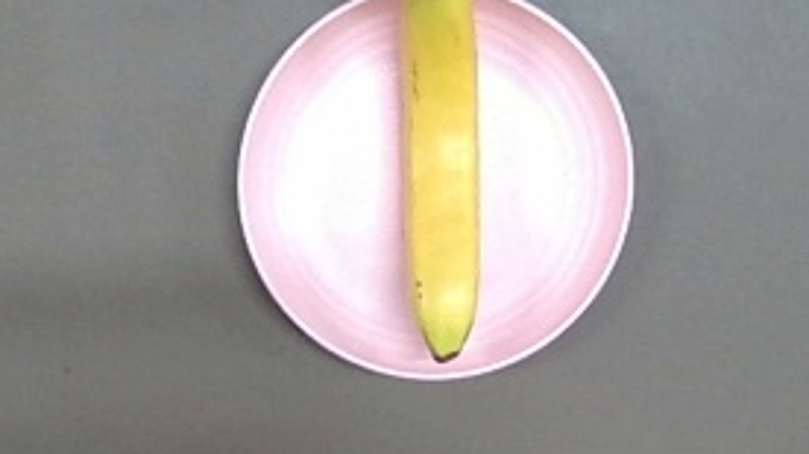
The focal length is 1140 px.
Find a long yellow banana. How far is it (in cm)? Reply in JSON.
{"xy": [441, 10], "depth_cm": 50.1}
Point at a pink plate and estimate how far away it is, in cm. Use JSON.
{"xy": [323, 147], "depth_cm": 57.0}
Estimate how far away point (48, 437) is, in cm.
60.5
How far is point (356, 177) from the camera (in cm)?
57.4
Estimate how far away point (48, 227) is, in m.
0.585
